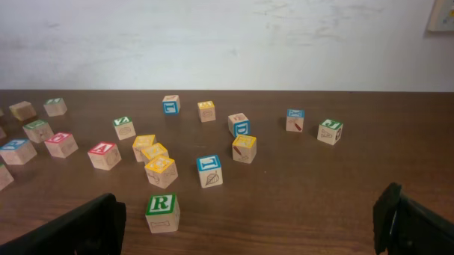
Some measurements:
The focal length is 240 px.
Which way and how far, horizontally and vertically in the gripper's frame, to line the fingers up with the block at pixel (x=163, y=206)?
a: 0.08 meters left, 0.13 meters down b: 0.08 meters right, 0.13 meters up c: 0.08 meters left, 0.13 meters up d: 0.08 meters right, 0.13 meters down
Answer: a
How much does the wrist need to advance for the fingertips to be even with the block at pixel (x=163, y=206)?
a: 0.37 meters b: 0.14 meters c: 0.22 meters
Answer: b
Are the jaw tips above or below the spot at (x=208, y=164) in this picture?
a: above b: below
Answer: b
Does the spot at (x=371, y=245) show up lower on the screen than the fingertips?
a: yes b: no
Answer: a
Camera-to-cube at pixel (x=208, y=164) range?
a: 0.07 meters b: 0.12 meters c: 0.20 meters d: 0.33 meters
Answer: d
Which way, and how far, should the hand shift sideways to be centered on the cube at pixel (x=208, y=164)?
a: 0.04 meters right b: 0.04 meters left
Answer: b
